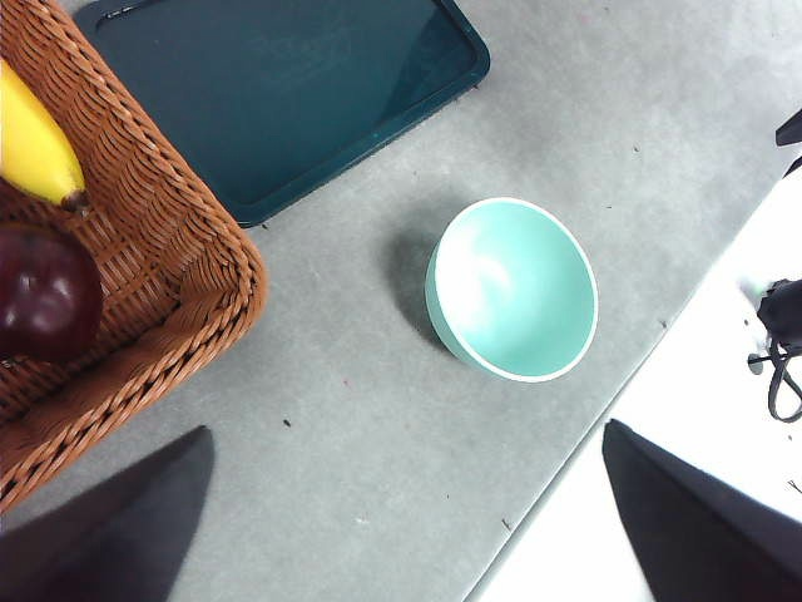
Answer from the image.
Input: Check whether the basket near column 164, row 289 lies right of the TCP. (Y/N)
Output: N.
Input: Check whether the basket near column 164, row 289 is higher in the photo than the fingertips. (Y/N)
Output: Y.
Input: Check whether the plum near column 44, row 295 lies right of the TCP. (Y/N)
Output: N.
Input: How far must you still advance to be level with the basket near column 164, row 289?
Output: Approx. 196 mm.
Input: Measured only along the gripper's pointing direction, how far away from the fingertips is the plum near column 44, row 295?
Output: Approx. 123 mm.
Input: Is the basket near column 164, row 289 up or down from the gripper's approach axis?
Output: Down.
